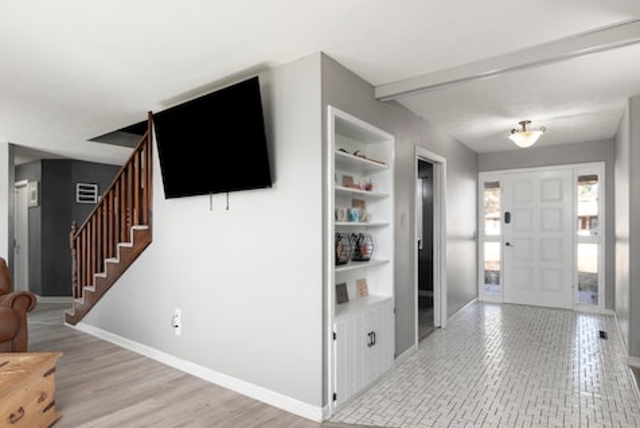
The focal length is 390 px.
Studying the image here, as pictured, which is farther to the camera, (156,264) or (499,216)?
(499,216)

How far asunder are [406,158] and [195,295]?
7.52 feet

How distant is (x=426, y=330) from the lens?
4509 mm

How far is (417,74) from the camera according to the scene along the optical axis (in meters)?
2.94

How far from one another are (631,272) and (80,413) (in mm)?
4483

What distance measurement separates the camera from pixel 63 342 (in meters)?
4.08

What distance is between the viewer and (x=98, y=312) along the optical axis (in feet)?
14.3

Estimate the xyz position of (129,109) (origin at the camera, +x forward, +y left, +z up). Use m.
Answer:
(3.73, 1.83, 1.00)

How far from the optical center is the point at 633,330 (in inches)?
134

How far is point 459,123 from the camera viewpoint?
4343 millimetres

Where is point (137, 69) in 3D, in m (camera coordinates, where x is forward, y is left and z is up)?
(2.81, 1.32, 1.04)

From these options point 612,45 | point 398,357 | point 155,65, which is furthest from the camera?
point 398,357

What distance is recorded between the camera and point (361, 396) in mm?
2771

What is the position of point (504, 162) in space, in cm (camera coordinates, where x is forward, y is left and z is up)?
(600, -285, 79)

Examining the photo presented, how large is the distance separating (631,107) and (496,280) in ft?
10.9

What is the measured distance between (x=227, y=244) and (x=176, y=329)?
1041 mm

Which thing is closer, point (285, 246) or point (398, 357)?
point (285, 246)

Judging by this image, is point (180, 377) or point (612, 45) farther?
point (180, 377)

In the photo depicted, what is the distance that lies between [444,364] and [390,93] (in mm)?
2382

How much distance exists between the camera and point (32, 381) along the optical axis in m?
2.20

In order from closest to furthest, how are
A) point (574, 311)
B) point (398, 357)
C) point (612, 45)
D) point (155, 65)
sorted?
point (612, 45) < point (155, 65) < point (398, 357) < point (574, 311)

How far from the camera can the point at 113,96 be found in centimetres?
334

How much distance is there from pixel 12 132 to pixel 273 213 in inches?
150
